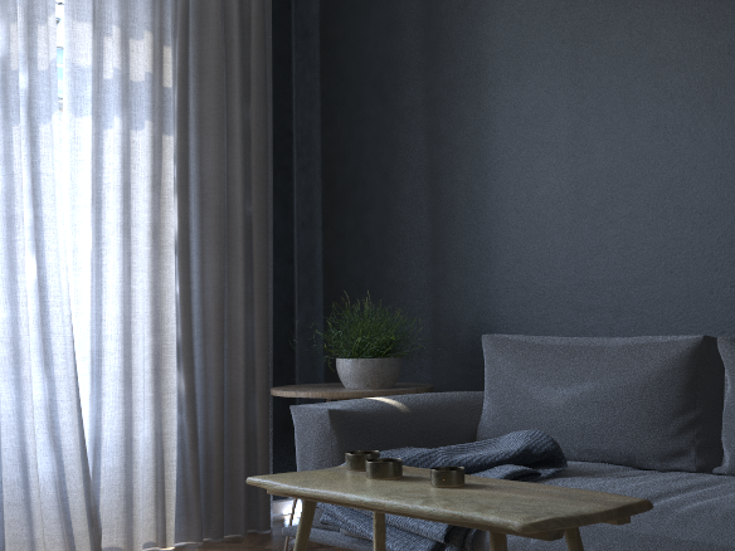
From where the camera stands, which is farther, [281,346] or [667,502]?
[281,346]

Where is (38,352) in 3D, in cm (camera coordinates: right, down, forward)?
(-116, 27, 398)

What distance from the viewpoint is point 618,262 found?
367cm

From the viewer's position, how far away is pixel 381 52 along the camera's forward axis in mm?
4572

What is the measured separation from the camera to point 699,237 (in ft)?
11.3

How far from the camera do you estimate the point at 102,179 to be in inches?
163

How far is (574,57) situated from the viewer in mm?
3814

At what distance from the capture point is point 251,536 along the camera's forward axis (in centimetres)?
448

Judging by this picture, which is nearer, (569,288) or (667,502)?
(667,502)

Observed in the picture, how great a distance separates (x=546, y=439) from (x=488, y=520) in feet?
4.41

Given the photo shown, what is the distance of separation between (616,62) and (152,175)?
71.3 inches

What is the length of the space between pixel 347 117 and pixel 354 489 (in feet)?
9.55

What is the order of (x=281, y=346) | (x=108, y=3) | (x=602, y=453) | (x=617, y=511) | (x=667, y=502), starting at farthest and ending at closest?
(x=281, y=346)
(x=108, y=3)
(x=602, y=453)
(x=667, y=502)
(x=617, y=511)

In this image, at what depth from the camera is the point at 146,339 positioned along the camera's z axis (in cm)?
430

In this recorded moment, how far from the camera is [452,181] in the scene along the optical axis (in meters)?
4.25

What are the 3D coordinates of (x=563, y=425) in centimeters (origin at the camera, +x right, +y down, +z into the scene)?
(58, 45, 332)

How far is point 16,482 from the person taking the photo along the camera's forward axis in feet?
12.8

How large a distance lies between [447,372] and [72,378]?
4.52ft

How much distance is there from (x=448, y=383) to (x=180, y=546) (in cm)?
120

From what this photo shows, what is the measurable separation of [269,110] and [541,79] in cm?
131

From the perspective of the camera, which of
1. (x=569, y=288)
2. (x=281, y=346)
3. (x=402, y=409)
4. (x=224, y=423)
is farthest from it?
(x=281, y=346)

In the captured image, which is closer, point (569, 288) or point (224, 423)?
point (569, 288)

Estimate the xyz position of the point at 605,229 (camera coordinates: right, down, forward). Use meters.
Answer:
(0.80, -0.15, 3.71)
